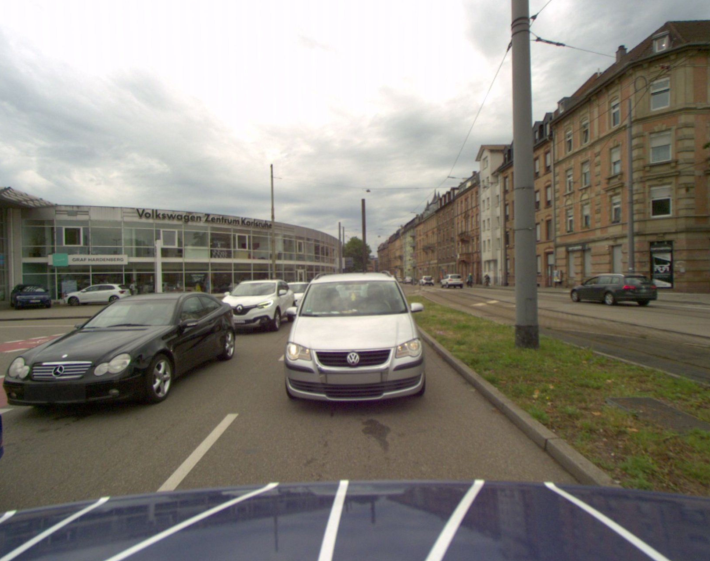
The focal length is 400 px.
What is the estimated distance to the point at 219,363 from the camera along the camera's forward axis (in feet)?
24.1

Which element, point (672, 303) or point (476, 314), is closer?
point (476, 314)

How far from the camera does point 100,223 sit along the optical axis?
30.4 m

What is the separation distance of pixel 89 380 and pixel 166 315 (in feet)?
6.93

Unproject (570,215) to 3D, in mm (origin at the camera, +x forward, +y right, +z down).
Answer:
(36086, 19033, -5788)

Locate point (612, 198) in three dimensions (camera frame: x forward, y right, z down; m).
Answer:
(30.08, 18.95, -6.08)

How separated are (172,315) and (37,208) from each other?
2978 centimetres

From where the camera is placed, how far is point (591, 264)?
109ft

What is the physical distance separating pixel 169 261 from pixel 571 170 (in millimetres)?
35133

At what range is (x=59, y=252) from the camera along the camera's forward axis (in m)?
31.9

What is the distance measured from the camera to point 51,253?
29290 mm

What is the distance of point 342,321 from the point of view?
6340mm

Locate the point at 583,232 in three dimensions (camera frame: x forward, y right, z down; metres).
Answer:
(33.82, 18.94, -3.93)

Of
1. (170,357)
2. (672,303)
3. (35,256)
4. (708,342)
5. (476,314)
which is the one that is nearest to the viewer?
(170,357)

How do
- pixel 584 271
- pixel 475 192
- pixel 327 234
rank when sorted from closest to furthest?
pixel 584 271
pixel 327 234
pixel 475 192

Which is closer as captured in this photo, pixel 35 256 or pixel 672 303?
pixel 672 303

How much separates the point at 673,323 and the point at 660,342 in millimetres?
4406

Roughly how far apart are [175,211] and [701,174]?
36.9 m

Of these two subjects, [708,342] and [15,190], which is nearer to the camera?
[708,342]

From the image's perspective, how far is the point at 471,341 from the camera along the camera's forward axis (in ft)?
30.2

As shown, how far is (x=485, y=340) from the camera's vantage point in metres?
9.33

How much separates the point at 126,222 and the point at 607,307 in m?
32.3

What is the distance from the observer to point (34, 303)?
23601mm
